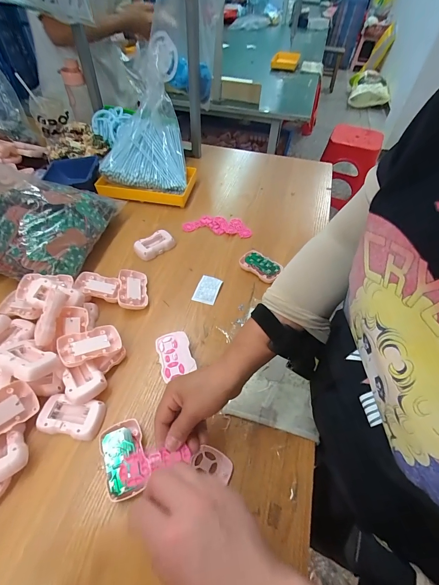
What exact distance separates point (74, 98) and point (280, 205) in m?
0.81

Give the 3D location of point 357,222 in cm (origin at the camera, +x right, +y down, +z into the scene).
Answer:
(15.5, -7.8, 31.2)

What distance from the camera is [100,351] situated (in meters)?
0.45

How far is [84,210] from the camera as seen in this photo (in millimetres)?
623

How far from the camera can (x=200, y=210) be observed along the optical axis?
790mm

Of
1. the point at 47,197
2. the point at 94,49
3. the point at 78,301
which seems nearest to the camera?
the point at 78,301

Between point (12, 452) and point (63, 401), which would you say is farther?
point (63, 401)

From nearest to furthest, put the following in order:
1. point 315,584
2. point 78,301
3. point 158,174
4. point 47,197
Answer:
1. point 315,584
2. point 78,301
3. point 47,197
4. point 158,174

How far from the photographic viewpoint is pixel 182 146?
1022 millimetres

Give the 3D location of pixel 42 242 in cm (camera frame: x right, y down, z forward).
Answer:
(-34.3, -9.6, 54.0)

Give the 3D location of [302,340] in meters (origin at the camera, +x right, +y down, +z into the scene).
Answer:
(0.109, 0.063, 0.364)

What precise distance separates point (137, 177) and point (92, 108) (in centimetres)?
42.5

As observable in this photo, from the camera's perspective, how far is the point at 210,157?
1014 mm

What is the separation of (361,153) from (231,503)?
2.23 metres

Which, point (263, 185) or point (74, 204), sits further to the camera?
point (263, 185)

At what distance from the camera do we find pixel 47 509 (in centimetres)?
35.9

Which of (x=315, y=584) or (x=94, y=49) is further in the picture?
(x=94, y=49)

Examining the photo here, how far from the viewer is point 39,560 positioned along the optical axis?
32.5 cm

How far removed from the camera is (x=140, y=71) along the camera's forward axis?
84.6 cm

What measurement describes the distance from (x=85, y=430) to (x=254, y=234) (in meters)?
0.55

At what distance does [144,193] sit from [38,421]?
619 millimetres

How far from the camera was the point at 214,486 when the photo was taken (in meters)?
0.23

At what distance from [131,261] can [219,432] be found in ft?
1.34
